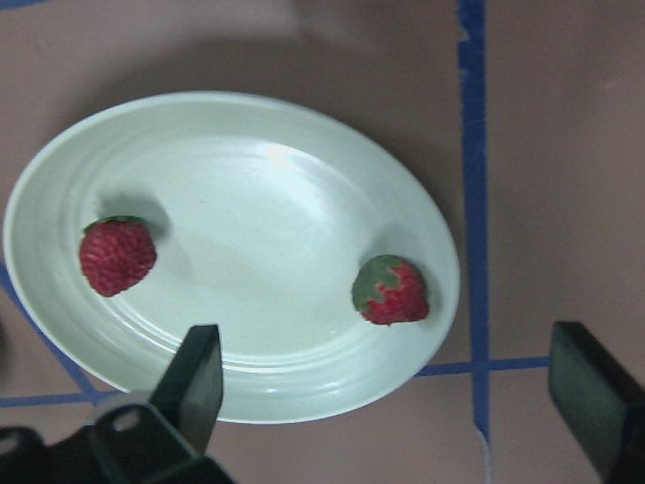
Measured at the fingertips, my distance to the plate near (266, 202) is 9 centimetres.
